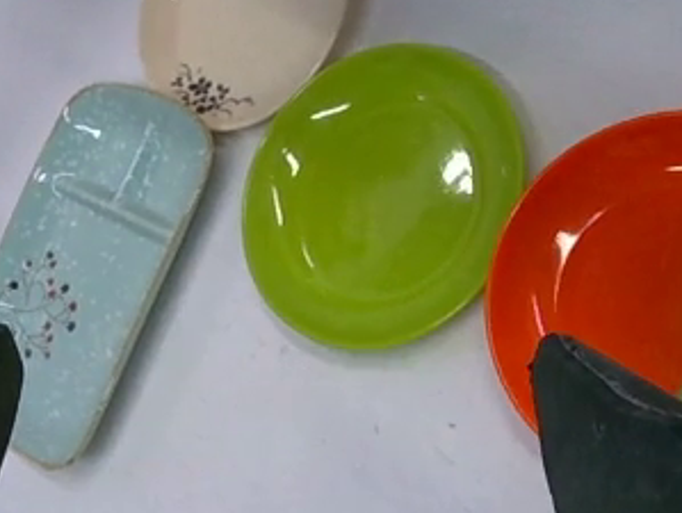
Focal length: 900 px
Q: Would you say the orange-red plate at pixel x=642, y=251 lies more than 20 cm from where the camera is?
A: Yes.
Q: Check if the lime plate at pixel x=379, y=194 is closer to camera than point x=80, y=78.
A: Yes.
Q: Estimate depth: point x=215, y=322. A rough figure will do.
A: 48 cm.
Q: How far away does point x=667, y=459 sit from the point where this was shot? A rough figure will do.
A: 10 cm.
